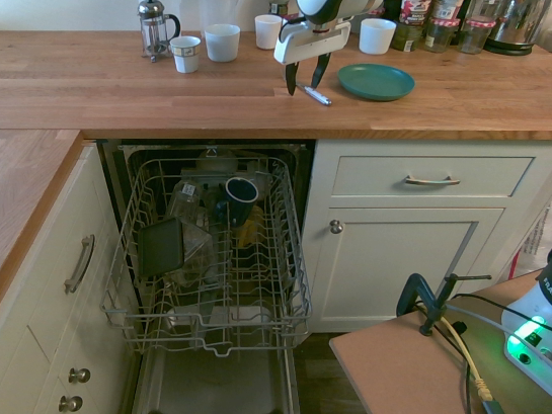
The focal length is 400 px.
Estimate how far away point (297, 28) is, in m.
0.855
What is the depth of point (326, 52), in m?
0.938
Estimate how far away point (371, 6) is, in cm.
75.1
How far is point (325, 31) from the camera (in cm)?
87.4
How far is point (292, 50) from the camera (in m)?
0.872
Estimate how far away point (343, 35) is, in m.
0.935
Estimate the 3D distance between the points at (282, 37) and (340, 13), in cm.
15.9
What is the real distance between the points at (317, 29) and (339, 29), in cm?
8.4
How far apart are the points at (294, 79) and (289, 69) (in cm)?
2.9
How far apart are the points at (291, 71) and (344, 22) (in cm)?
15.7
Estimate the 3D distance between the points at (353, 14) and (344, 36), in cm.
19.2
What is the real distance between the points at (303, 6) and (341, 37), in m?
0.251
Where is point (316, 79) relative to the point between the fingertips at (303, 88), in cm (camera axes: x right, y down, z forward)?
3.4, -2.4, 0.6
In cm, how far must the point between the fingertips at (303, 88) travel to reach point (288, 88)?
5.1
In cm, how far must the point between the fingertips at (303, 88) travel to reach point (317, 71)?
5.4
